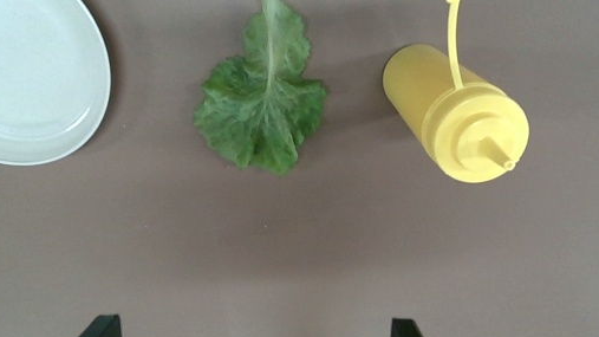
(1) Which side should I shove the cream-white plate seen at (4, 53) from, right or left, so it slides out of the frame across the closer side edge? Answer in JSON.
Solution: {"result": "right"}
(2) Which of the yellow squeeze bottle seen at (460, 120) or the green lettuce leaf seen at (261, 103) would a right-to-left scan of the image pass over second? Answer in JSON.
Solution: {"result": "the green lettuce leaf"}
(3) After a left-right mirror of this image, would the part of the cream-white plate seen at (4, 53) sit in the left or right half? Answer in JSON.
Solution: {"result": "right"}
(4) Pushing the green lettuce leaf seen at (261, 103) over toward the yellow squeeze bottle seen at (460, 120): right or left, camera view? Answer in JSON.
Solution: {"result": "right"}
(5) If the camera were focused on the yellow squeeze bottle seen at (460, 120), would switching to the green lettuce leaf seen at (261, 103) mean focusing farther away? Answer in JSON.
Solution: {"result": "yes"}
